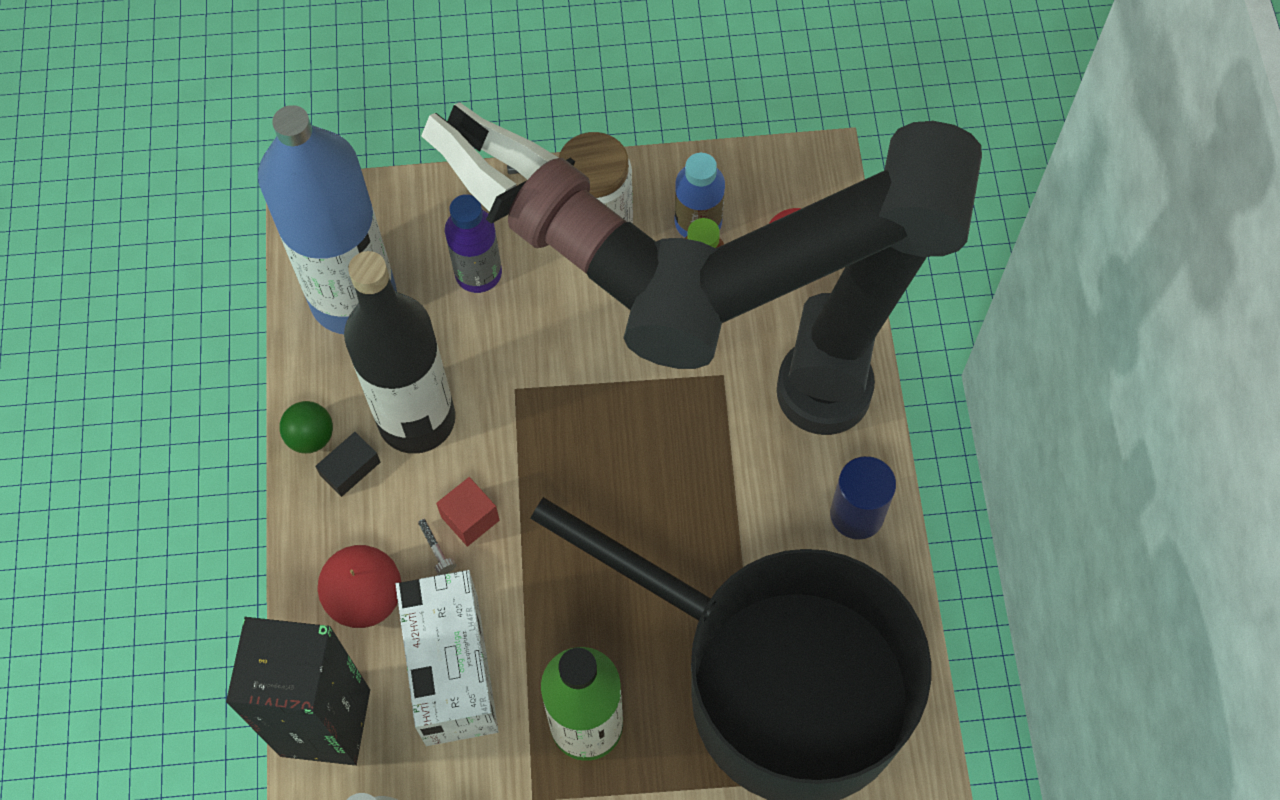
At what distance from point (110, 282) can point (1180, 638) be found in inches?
63.55

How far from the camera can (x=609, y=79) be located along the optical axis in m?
2.579

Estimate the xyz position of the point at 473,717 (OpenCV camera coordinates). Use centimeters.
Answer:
(-14.1, 27.0, 140.2)

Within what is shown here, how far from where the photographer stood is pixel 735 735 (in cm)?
146.1

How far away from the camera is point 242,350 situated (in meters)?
2.391

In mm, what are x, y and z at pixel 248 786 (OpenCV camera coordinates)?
(-507, 500, 2136)

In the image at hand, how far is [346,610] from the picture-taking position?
145.6cm

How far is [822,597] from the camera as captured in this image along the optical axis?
151.1 cm

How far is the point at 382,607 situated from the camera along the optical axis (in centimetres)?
146.5

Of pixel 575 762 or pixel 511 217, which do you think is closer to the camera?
pixel 511 217

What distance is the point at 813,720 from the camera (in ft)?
4.810

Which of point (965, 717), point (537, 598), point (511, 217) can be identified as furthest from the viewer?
point (965, 717)

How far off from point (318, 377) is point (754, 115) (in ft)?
3.735

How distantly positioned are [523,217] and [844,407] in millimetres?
435

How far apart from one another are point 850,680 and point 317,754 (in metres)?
0.474

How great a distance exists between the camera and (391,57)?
2.598 meters

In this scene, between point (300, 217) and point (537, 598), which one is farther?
point (537, 598)
